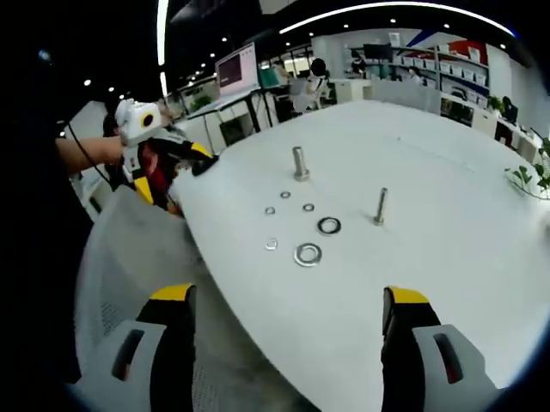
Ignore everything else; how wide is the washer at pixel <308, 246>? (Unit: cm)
3.7 centimeters
